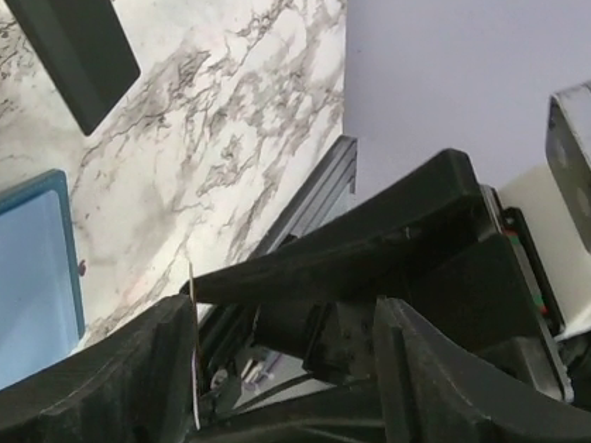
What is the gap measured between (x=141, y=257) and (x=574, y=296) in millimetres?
267

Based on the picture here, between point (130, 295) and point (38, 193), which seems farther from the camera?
point (130, 295)

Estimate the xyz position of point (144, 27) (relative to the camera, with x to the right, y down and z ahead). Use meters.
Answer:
(-0.085, -0.109, 0.316)

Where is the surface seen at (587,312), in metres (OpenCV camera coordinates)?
(0.096, 0.030, 0.177)

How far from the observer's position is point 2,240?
9.50 inches

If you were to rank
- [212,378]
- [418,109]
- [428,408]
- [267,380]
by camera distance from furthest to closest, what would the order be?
[418,109] → [267,380] → [212,378] → [428,408]

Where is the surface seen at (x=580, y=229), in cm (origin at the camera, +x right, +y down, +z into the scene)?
(9.3, 0.3, 17.7)

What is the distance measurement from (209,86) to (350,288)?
213 millimetres

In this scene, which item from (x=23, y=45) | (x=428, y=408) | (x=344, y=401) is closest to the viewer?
(x=428, y=408)

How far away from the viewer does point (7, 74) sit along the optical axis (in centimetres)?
23.9

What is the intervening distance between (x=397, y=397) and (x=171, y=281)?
31.5 centimetres

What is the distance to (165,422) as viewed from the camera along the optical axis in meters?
0.119

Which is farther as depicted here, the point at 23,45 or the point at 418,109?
the point at 418,109

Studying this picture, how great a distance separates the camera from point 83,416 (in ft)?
0.253

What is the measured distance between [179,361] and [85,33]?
0.204m

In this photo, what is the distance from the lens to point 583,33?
1.885 ft

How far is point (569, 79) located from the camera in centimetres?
60.7

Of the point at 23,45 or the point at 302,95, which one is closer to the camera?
the point at 23,45

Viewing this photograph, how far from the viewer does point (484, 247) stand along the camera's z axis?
0.647ft

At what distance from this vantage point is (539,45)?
599 mm

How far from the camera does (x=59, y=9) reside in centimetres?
25.7

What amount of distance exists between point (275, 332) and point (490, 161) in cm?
36.6

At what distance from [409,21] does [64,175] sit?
18.96 inches
